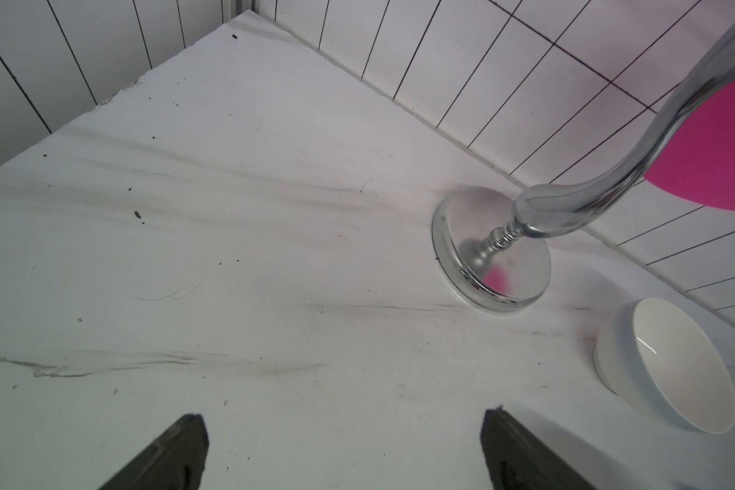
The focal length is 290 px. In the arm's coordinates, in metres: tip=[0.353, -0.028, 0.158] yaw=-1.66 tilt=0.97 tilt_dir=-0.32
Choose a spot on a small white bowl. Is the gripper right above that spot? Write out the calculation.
Small white bowl: at (658, 362)
Spot straight below the gripper: (271, 417)
Gap right in the image: about 0.422 m
Gap up in the image: about 0.047 m
Image right, in the arm's axes = (cos(yaw), sin(yaw)) = (cos(-1.66), sin(-1.66)) = (-0.089, -0.996)
Image up, in the arm's axes = (-sin(yaw), cos(yaw)) = (0.996, -0.089)
Move = gap right * image right + gap up * image up = 0.422 * (-0.089, -0.996) + 0.047 * (0.996, -0.089) = (0.009, -0.424) m
Target = tip + move = (0.353, -0.028) + (0.009, -0.424) = (0.362, -0.452) m
Length of the move = sqrt(0.009^2 + (-0.424)^2) = 0.424 m
Lined up (within 0.02 m)? 0.424 >= 0.02, so no
